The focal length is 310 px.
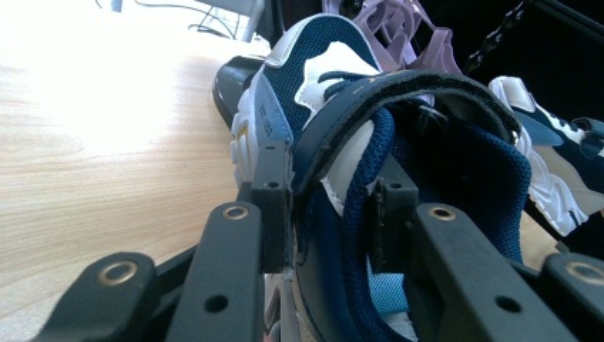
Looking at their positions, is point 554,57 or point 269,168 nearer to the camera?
point 269,168

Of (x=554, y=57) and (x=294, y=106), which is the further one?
(x=554, y=57)

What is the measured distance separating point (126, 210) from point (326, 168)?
0.191 m

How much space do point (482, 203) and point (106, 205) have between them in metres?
0.231

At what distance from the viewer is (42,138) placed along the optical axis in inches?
9.12

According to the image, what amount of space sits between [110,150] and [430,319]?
269mm

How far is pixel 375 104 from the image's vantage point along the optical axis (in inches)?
3.60

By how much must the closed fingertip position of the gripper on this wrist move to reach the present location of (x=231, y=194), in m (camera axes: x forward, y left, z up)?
(0.170, 0.074, -0.019)

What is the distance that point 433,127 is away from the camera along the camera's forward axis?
112 millimetres

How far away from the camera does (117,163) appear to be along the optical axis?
9.76 inches

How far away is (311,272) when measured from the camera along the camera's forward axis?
9.2 centimetres

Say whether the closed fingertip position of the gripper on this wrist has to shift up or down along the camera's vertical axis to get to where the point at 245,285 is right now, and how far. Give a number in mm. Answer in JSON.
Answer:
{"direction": "down", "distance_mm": 18}

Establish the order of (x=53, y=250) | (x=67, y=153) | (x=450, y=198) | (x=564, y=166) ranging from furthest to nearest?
(x=564, y=166)
(x=67, y=153)
(x=53, y=250)
(x=450, y=198)

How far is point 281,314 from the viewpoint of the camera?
10.6 centimetres

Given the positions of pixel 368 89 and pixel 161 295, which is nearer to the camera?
pixel 161 295

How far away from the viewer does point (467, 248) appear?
0.062 metres

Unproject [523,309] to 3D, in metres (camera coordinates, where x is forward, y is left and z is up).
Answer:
(0.047, -0.034, -0.021)

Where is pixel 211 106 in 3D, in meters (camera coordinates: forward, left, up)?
(0.365, 0.107, 0.077)

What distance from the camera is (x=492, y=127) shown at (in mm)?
97

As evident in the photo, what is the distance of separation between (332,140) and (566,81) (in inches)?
54.29

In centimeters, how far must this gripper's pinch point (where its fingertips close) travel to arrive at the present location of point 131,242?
16.5

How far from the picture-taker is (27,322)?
0.156 meters

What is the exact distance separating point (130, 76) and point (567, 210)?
54.4 cm

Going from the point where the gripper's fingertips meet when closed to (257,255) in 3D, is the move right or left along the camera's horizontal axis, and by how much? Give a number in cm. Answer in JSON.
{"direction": "left", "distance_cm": 1.9}

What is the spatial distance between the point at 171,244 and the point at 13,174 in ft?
0.365

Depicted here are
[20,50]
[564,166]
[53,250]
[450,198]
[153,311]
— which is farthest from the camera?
[564,166]

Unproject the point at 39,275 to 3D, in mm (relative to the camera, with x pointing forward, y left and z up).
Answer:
(172, 147, -59)
